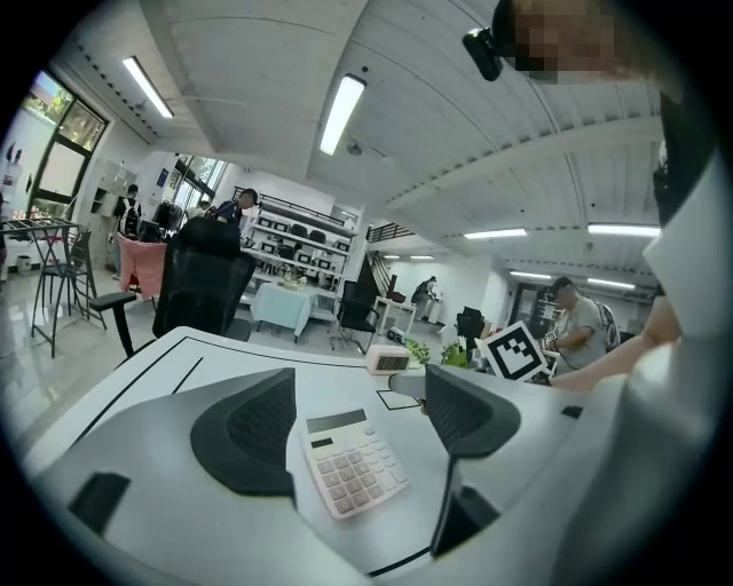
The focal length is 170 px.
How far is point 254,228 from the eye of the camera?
267.4cm

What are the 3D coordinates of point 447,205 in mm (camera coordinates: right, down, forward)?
(1608, -1613, 2984)

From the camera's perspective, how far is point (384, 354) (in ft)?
1.50

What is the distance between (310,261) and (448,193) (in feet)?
8.98

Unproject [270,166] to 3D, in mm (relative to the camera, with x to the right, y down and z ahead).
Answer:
(-1824, -2389, 2729)

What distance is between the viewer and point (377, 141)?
190.8cm

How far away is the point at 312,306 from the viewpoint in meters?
2.46

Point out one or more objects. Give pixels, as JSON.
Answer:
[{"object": "calculator", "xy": [353, 465]}]

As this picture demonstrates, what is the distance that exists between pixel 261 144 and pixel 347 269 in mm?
2862

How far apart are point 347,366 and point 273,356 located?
0.20 m

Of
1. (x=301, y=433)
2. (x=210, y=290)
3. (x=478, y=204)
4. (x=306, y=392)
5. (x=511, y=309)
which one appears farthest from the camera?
(x=511, y=309)

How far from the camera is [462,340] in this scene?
38.9cm

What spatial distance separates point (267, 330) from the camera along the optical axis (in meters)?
2.21

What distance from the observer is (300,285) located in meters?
2.38

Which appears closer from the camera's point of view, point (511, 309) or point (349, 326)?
point (349, 326)

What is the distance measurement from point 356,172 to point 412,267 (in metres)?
3.83

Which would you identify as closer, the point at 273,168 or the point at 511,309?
the point at 273,168

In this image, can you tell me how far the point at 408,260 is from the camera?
235.29 inches
